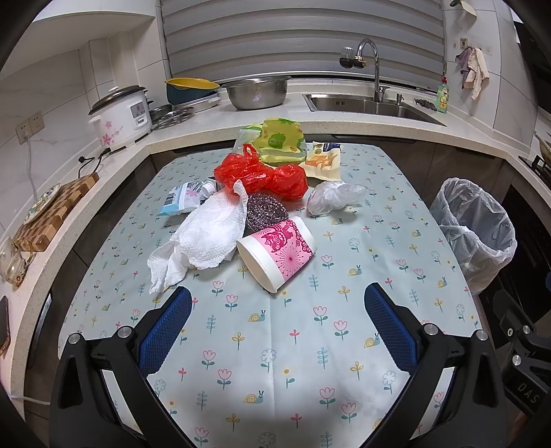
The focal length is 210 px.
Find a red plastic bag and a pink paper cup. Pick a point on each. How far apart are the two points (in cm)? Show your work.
Red plastic bag: at (286, 181), depth ≈ 31.5 cm
Pink paper cup: at (274, 252), depth ≈ 24.4 cm
Difference across the image ≈ 9.9 cm
Depth difference = 31.5 − 24.4 = 7.1 cm
Straight-line distance = √(difference across the image² + depth difference²) = √(9.9² + 7.1²) = 12.2 cm
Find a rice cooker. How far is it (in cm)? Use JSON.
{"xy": [121, 119], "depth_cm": 54.1}
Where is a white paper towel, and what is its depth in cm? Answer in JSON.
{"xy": [207, 235], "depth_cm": 27.7}
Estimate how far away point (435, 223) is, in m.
0.305
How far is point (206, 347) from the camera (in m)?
0.205
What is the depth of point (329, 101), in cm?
91.9
